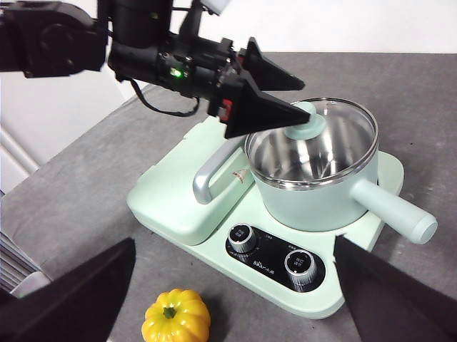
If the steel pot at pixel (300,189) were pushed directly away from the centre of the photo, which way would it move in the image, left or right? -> Right.
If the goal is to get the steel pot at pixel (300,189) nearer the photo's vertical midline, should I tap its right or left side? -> Right.
